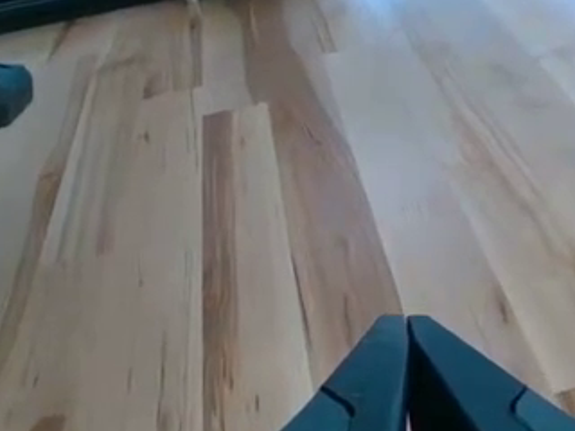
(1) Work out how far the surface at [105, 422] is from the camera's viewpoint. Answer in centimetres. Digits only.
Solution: 23.7
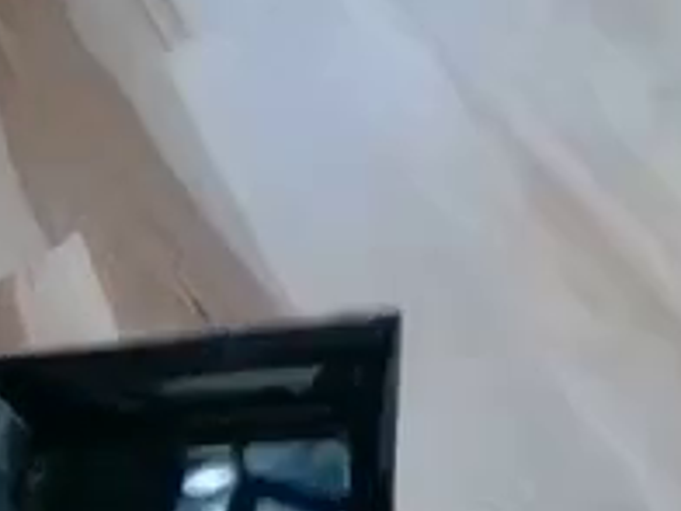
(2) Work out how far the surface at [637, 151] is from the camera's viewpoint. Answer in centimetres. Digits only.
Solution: 27.6
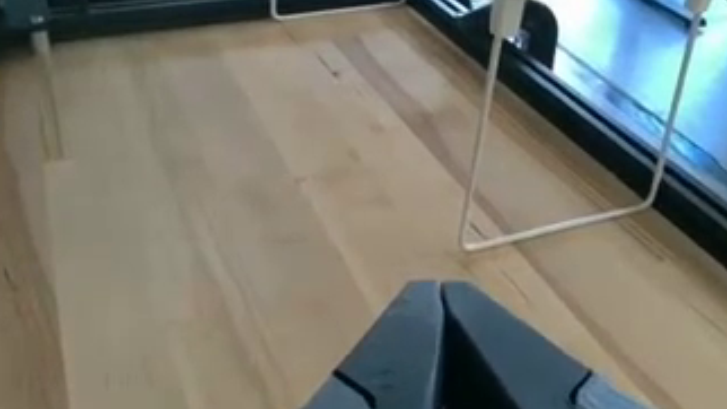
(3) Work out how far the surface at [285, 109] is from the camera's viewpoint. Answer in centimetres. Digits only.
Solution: 49.6
